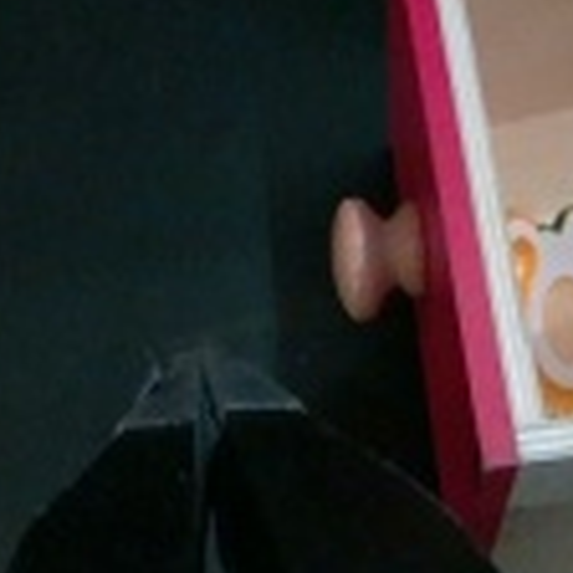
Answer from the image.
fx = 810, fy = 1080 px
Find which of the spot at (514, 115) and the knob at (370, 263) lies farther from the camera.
The spot at (514, 115), I'd say.
